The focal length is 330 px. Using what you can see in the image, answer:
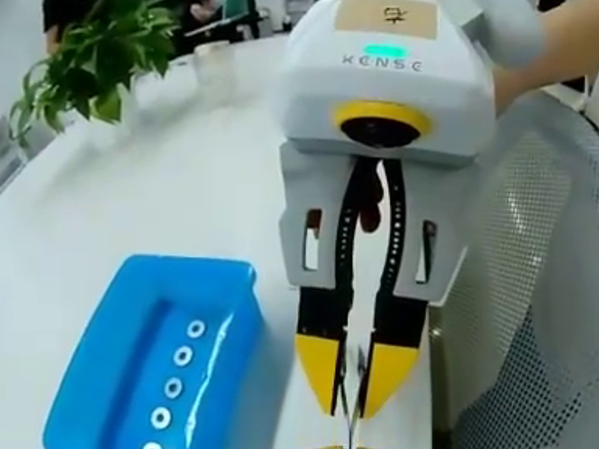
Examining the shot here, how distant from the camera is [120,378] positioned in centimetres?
21.0

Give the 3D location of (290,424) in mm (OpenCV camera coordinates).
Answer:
(-9, 124, 179)

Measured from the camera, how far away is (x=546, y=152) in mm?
194

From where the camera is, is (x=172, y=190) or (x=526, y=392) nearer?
(x=526, y=392)

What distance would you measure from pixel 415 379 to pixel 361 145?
0.158m

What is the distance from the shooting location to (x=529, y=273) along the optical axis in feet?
0.671

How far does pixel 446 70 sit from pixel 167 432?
0.800 ft

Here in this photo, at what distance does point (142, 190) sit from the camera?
43.9 cm

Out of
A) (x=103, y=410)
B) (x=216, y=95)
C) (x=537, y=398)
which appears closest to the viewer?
(x=537, y=398)

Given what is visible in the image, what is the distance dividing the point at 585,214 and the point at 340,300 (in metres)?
0.174

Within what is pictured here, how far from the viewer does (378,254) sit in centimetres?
27.9

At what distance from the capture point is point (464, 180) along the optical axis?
12.2 centimetres

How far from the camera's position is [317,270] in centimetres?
14.0

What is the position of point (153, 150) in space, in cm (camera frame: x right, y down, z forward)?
(-26.5, -14.2, 54.6)

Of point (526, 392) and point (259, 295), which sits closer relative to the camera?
point (526, 392)

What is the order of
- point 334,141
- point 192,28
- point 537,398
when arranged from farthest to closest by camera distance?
point 192,28 → point 537,398 → point 334,141

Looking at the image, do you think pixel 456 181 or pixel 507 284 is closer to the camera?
pixel 456 181

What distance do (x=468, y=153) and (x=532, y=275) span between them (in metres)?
0.166

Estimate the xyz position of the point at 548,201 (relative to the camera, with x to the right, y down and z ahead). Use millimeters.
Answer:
(180, -26, 193)

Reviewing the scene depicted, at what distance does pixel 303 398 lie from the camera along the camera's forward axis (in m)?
0.192

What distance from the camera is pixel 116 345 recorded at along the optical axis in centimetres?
21.5

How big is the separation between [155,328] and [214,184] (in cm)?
20.9

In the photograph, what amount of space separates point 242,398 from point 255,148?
0.352m
